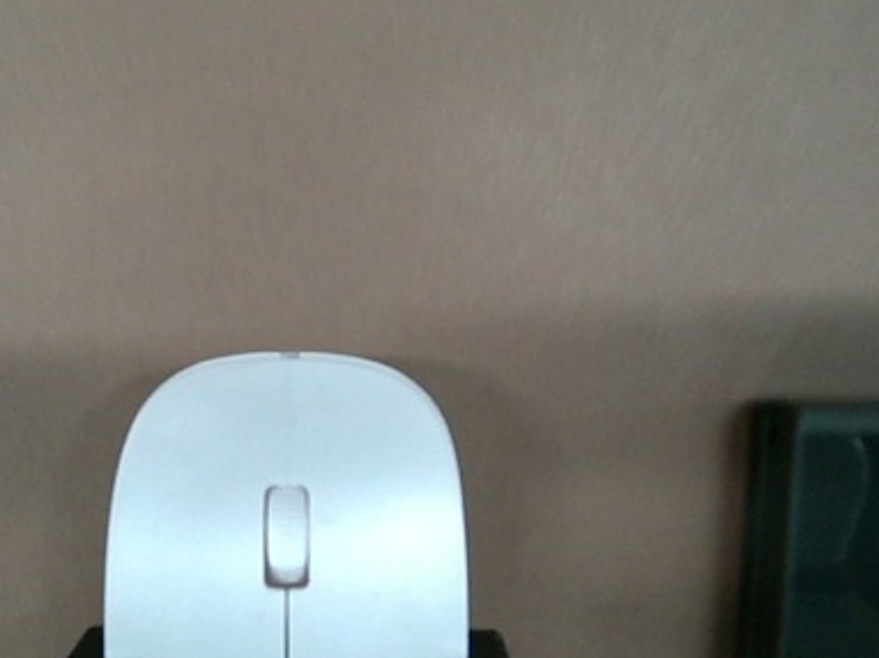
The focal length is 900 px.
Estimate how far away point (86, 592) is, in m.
0.165
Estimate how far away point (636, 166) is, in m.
0.161
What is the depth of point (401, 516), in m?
0.143
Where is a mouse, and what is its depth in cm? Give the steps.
Position in the image: (286, 551)
Edges: (106, 632), (465, 632)
Apparent size = 465 − 106 = 359 px
True size ≈ 5.7 cm
Depth = focal length × true size / apparent size = 900 × 5.7 / 359 = 14.3 cm
